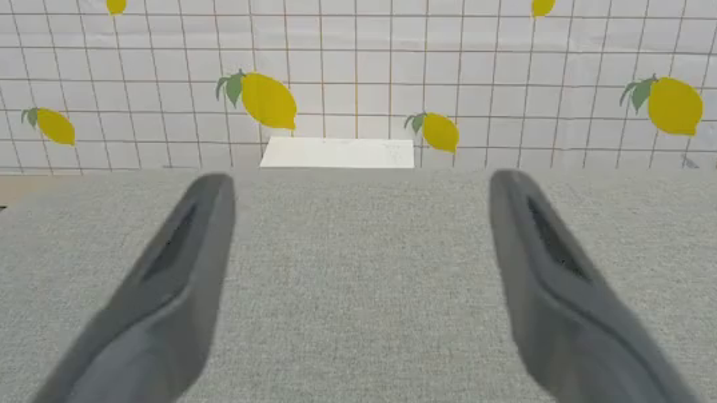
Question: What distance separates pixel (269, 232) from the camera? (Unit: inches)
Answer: Pixel (269, 232) sits about 15.2 inches away.

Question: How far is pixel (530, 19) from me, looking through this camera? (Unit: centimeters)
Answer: Pixel (530, 19) sits about 87.5 centimeters away.

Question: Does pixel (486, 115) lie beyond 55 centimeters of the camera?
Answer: yep

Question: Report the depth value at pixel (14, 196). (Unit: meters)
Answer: 1.069 meters or so.

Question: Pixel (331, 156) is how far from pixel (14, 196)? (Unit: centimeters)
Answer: I get 55.9 centimeters.

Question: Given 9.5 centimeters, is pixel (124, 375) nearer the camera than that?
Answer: yep

